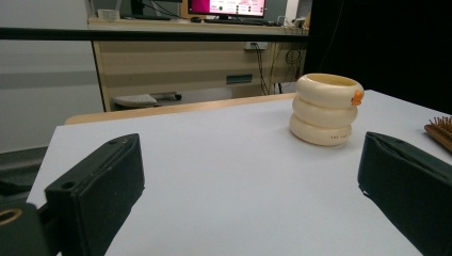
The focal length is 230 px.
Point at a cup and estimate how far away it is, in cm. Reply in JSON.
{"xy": [326, 109], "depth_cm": 34.5}
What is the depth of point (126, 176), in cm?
7.8
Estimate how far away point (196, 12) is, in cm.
169.3
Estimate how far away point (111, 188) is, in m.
0.07
